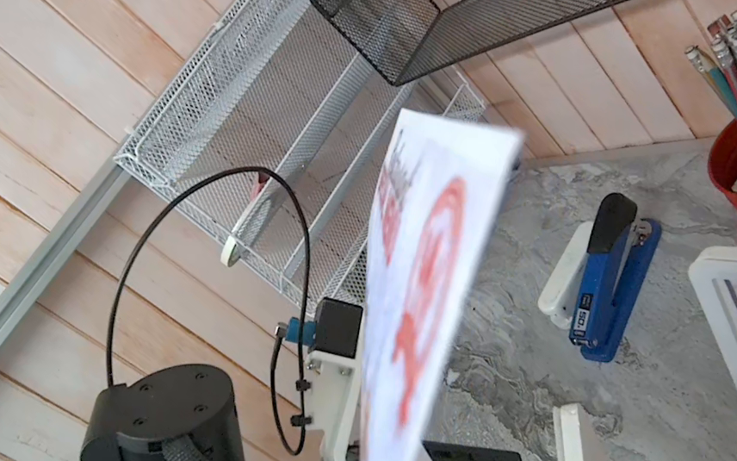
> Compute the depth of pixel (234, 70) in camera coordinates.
The depth is 64.3 centimeters.
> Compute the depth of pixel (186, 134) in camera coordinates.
The depth is 62.3 centimeters.
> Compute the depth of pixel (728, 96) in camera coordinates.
The depth is 41.3 centimeters.
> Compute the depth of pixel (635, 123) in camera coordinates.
The depth is 70.3 centimeters.
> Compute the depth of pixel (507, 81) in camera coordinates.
The depth is 78.5 centimeters.
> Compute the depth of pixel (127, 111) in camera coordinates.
The depth is 67.9 centimeters.
